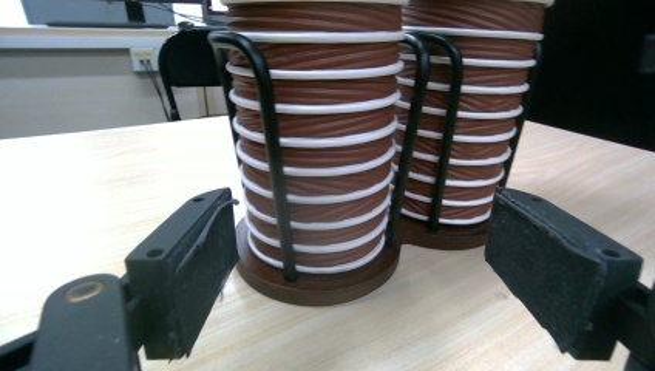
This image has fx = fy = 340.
The surface at column 246, row 40 is how far from the camera? Roughly is fine. Say it as you would aloud.

Thirteen centimetres

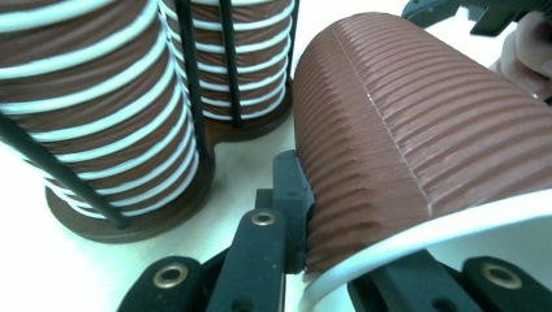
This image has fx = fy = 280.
The cup at column 418, row 130 is how far from the camera? Roughly is fine. Say it as you would aloud.

Seven centimetres

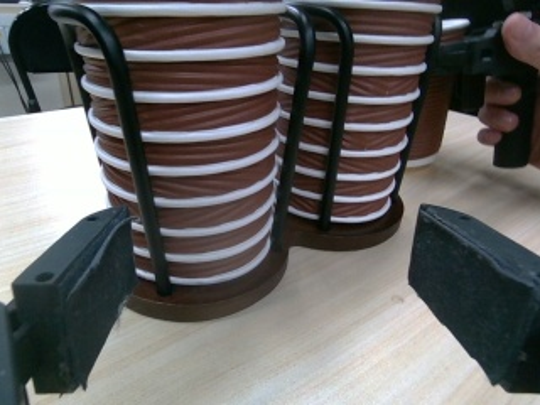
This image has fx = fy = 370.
The surface at column 510, row 17 is how far from the camera? Roughly is fine. Say it as you would aloud.

Twenty-four centimetres

